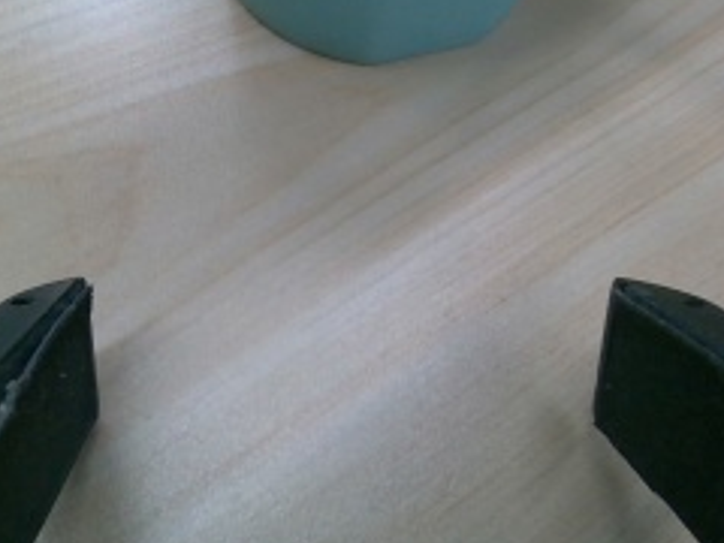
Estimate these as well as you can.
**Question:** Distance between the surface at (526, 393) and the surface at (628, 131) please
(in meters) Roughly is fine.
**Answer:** 0.07 m.

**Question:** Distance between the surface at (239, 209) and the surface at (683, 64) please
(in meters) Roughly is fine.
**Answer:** 0.11 m.

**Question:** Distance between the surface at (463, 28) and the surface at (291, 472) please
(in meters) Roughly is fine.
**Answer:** 0.10 m.

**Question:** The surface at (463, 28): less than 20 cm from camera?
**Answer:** Yep.

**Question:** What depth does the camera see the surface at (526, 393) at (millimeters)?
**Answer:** 115 mm.

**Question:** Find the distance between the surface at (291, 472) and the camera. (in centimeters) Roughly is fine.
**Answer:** 10 cm.

